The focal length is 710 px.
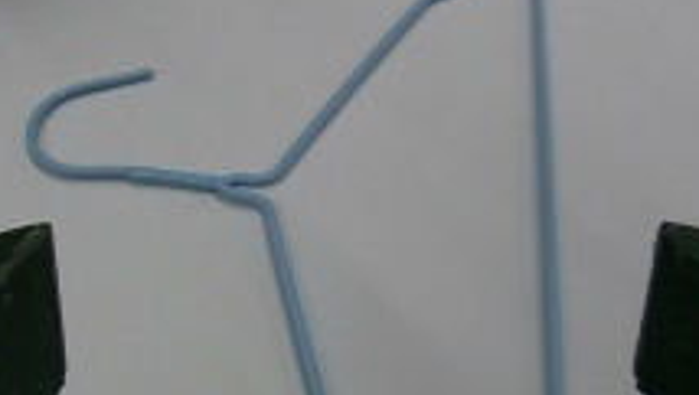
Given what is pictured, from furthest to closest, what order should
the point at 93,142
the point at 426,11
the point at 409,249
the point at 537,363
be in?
the point at 426,11 → the point at 93,142 → the point at 409,249 → the point at 537,363

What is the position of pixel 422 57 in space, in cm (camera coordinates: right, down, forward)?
(3.0, -5.9, 30.4)

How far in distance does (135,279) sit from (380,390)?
0.288 feet

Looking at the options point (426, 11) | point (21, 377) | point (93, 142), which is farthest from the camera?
point (426, 11)

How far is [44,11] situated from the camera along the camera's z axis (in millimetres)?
310

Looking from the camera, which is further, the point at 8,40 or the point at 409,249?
the point at 8,40

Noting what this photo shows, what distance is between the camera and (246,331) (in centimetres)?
22.2

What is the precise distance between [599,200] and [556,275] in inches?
1.51

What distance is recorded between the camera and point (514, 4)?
12.92 inches

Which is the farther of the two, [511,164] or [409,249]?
[511,164]

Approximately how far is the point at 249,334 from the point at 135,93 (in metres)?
0.118

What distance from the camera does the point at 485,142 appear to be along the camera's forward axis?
0.910 feet

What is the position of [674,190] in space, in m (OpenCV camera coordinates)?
(0.117, -0.002, 0.268)

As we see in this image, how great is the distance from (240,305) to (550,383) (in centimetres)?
9.8

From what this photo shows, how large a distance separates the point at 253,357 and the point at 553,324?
0.313ft

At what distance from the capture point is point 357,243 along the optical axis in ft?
0.805

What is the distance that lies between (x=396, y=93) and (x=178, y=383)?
0.145m

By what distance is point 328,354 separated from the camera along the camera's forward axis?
0.720 ft

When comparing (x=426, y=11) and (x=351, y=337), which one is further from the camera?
(x=426, y=11)

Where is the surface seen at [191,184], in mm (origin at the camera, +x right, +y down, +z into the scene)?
(-58, -5, 254)

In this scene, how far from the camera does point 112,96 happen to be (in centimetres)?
28.0

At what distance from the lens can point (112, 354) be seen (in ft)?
0.702

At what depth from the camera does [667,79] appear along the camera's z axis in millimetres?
304
